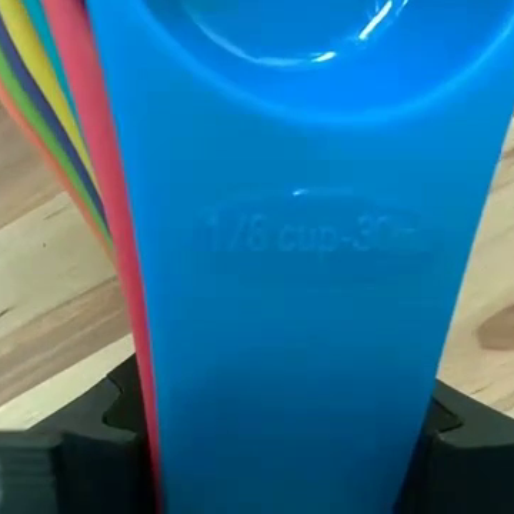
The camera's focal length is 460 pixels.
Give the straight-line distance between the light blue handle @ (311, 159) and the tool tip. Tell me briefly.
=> Measured from the fingertips, the light blue handle @ (311, 159) is 0.066 m away.
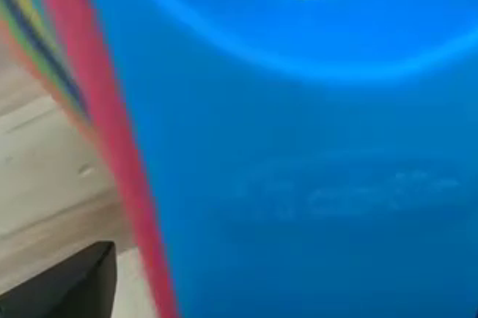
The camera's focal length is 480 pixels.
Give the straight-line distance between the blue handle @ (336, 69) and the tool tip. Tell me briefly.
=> Measured from the fingertips, the blue handle @ (336, 69) is 0.069 m away.
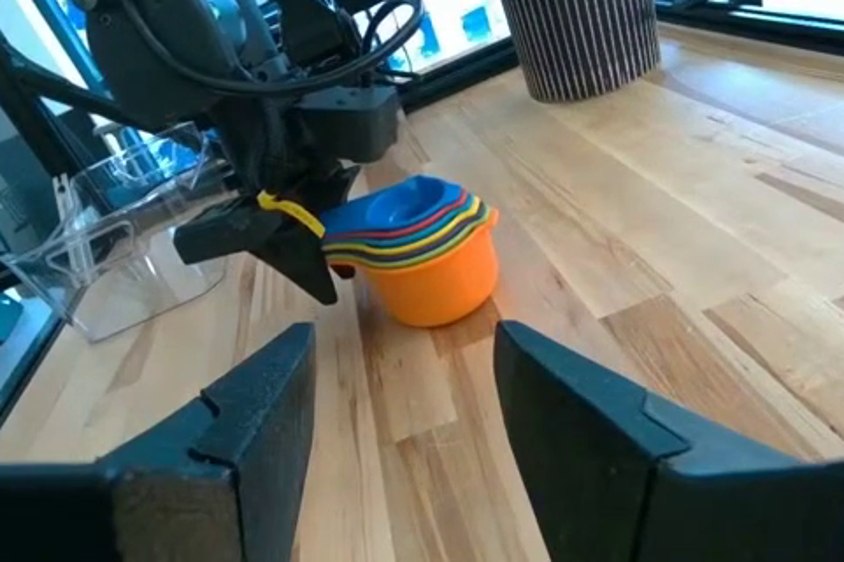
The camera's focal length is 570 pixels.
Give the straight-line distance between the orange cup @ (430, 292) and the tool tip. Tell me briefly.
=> Measured from the fingertips, the orange cup @ (430, 292) is 0.234 m away.
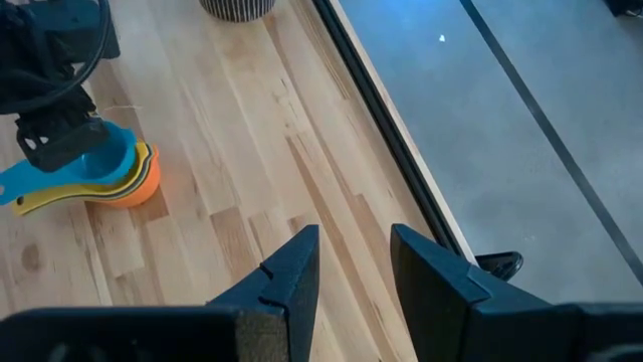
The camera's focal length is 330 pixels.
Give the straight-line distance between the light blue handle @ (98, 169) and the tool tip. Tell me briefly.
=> Measured from the fingertips, the light blue handle @ (98, 169) is 0.353 m away.
